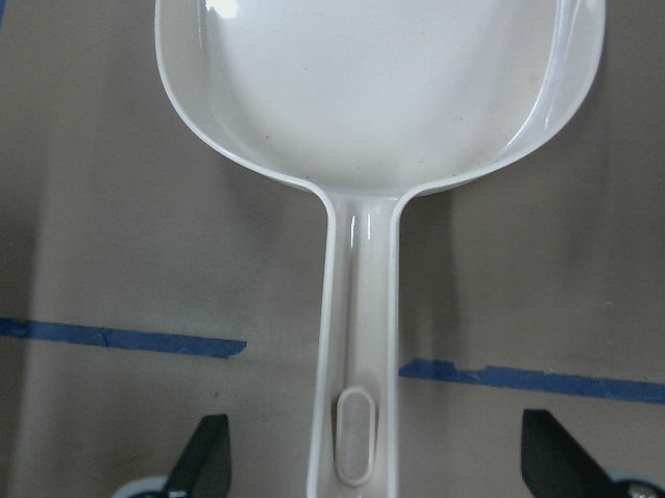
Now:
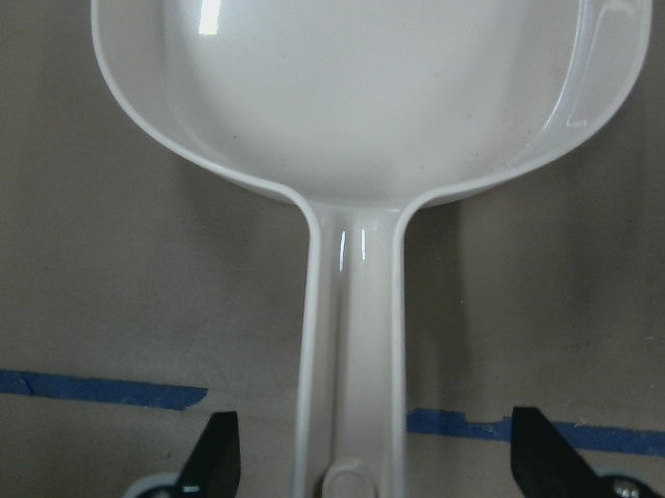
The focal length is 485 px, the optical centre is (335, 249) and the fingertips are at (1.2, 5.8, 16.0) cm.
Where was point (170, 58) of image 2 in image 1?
[211, 73]
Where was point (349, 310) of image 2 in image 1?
[358, 278]
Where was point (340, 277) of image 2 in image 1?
[351, 253]
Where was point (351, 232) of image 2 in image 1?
[360, 217]
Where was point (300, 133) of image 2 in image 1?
[320, 133]
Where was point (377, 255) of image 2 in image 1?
[379, 236]
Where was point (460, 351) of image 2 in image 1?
[451, 312]
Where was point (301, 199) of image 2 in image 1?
[321, 192]
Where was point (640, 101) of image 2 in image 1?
[606, 101]
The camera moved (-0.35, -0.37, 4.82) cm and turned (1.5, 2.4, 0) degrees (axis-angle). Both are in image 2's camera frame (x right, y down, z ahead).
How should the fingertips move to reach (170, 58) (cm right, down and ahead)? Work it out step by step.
Match in image 1: (211, 73)
Lens distortion: small
Without the rotation = (211, 73) rotated by (-1.5, -2.4, 0) degrees = (190, 85)
Parallax in y = 85 - 58 = 27 px
Pixels from centre = 85 - 249 = -164 px
Depth = (focal length * move down - pixels from centre * move ahead) / parallax = (485 * (-0.37) - (-164) * 4.82) / 27 = (-179.45 - (-790.48)) / 27 = 611.03 / 27 = 22.6 cm
Right of the camera = (x - centre x) * depth / focal length = (170 - 335) * 22.6 / 485 = -7.7 cm
Down from the camera = (y - centre y) * depth / focal length = (58 - 249) * 22.6 / 485 = -8.9 cm
Offset = (right, down, depth) - fingertips = (-7.7, -8.9, 22.6) - (1.2, 5.8, 16.0) = (-8.9, -14.7, 6.6) cm
Would the fingertips close on that exact spot? no
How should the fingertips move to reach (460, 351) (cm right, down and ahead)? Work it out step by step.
Match in image 1: (451, 312)
Lens distortion: small
Without the rotation = (451, 312) rotated by (-1.5, -2.4, 0) degrees = (430, 324)
Parallax in x = 430 - 460 = -30 px
Pixels from centre = 430 - 335 = 95 px
Depth = (focal length * move right - pixels from centre * move ahead) / parallax = (485 * (-0.35) - 95 * 4.82) / (-30) = (-169.75 - 457.9) / (-30) = -627.65 / (-30) = 20.9 cm
Right of the camera = (x - centre x) * depth / focal length = (460 - 335) * 20.9 / 485 = 5.4 cm
Down from the camera = (y - centre y) * depth / focal length = (351 - 249) * 20.9 / 485 = 4.4 cm
Offset = (right, down, depth) - fingertips = (5.4, 4.4, 20.9) - (1.2, 5.8, 16.0) = (4.2, -1.4, 4.9) cm
Would the fingertips close on that exact spot? no
